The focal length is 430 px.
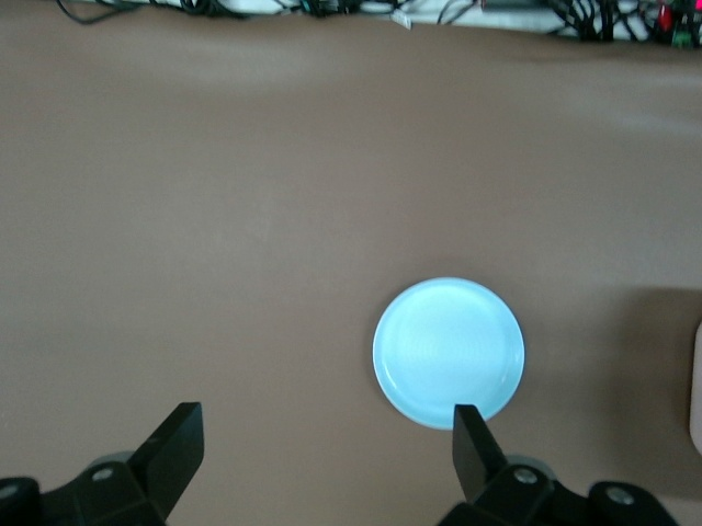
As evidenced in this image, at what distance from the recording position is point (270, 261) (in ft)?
1.857

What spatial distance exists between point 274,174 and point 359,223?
0.430ft

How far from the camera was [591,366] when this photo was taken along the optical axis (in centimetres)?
53.3

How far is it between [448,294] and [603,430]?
25.9cm

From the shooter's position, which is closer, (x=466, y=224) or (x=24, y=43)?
(x=466, y=224)

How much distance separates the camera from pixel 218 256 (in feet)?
1.873

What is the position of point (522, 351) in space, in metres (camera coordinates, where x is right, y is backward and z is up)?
(0.208, -0.525, -0.104)

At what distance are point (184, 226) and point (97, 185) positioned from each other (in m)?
0.140

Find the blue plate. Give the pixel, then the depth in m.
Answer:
(448,351), 0.542 m

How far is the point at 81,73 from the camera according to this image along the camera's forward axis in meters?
0.591

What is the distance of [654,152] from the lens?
0.535 metres

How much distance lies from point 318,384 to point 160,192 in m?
0.337

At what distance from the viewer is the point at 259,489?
1.833 ft

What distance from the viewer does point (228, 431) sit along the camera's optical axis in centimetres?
56.4

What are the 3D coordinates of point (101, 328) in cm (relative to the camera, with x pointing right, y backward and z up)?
(-34.8, -58.0, -8.3)

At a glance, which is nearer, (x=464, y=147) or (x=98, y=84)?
(x=464, y=147)

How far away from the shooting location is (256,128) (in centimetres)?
57.2
